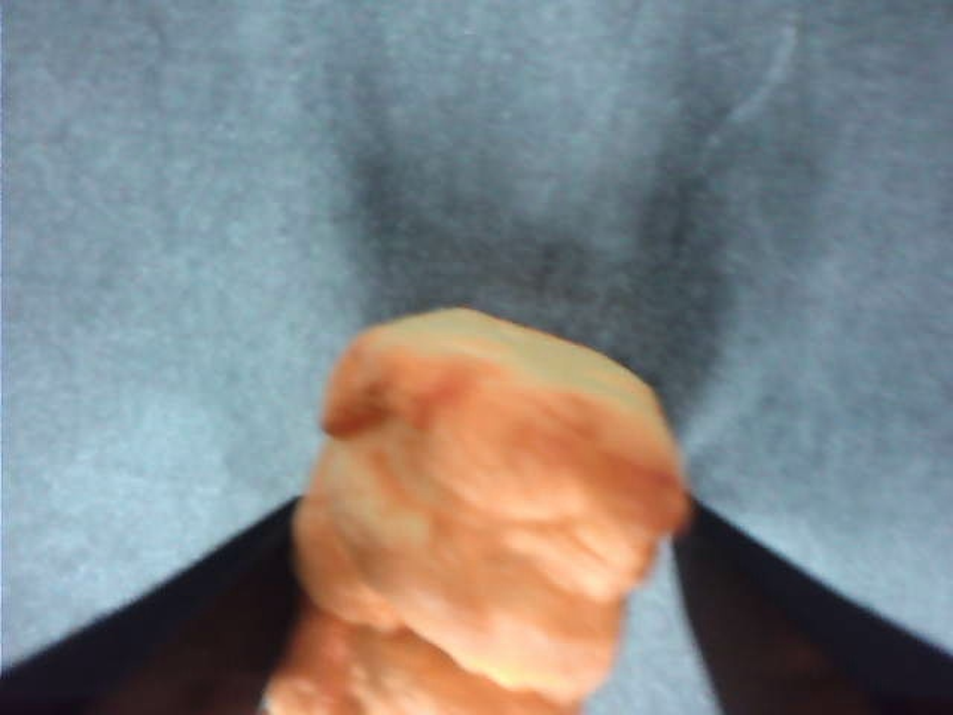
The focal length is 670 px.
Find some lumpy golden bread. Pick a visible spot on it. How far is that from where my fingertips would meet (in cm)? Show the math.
Where the fingertips would meet: at (493, 516), depth: about 12.3 cm
Lumpy golden bread: at (495, 495), depth: about 8.6 cm
Forward = object depth - fingertip depth = 8.6 - 12.3 = -3.7 cm
Right of the fingertips: about 0.0 cm
Down from the fingertips: about -1.2 cm
Total distance = sqrt(forward^2 + right^2 + down^2) = sqrt((-3.7)^2 + 0.0^2 + (-1.2)^2) = 3.9 cm
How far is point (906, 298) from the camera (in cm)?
11.4
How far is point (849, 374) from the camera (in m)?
0.119
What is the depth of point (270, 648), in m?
0.101
